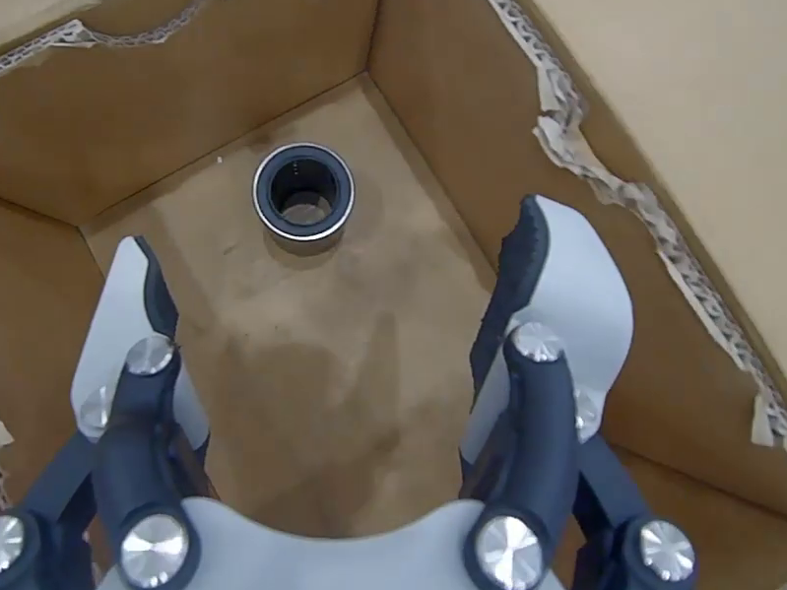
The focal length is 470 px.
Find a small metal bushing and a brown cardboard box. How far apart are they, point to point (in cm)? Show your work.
Small metal bushing: at (301, 187), depth ≈ 26.6 cm
Brown cardboard box: at (577, 3), depth ≈ 16.3 cm
Difference in the image plane ≈ 12.4 cm
Depth difference = 26.6 - 16.3 = 10.3 cm
Straight-line distance = sqrt(difference in the image plane^2 + depth difference^2) = sqrt(12.4^2 + 10.3^2) = 16.1 cm
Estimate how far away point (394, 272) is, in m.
0.299
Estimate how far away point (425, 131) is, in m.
0.292
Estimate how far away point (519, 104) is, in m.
0.189
